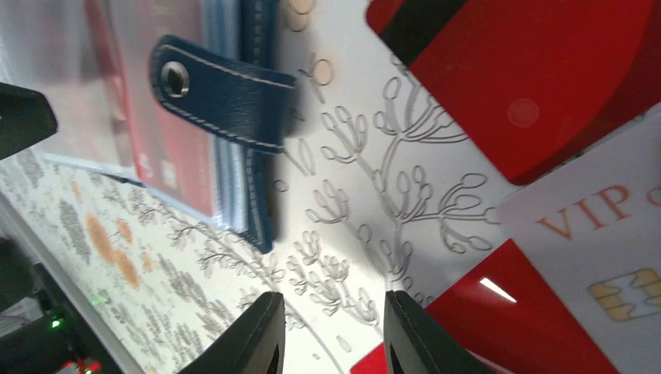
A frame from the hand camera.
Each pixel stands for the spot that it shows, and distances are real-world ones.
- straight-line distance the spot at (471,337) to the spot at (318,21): 93 millimeters
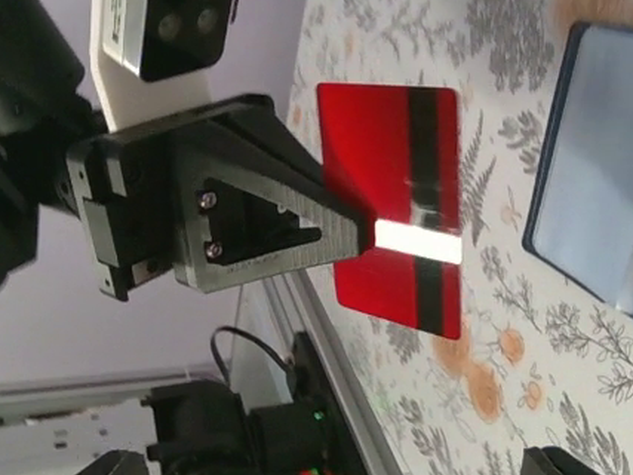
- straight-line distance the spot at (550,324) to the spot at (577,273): 40 millimeters
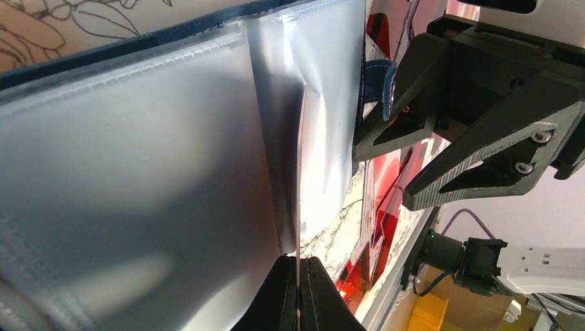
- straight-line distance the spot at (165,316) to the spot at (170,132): 49 millimeters
